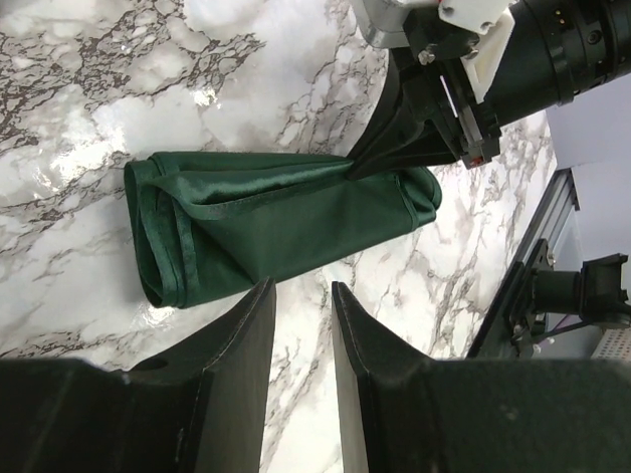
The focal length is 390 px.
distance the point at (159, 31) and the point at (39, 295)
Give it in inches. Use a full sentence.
Going straight from the point at (159, 31) to the point at (39, 295) covers 5.8 inches.
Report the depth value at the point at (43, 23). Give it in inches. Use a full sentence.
The distance from the camera to the point at (43, 23) is 7.0 inches.
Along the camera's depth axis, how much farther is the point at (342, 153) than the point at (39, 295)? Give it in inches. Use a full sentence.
The point at (342, 153) is farther from the camera than the point at (39, 295) by 5.5 inches.
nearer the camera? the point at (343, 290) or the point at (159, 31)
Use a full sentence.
Comparing the point at (343, 290) with the point at (159, 31), the nearer to the camera is the point at (343, 290).
